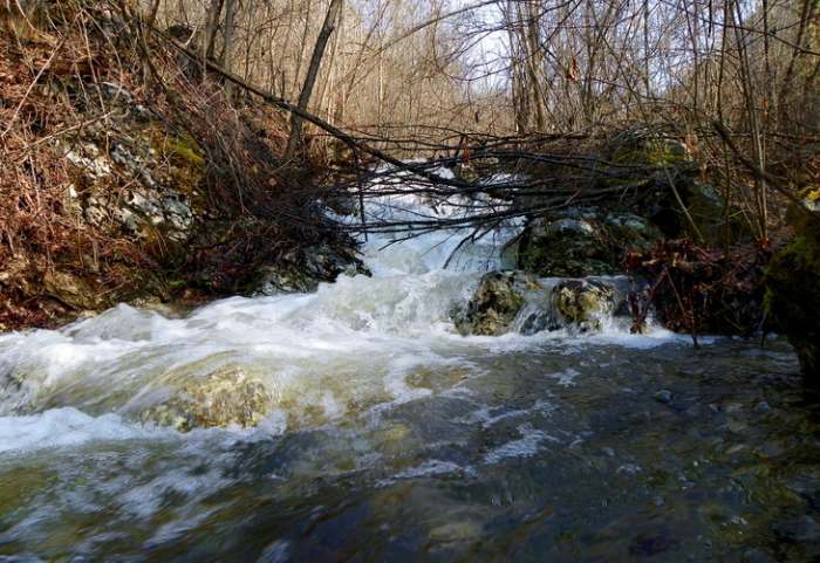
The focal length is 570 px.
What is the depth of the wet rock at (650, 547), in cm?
174.6
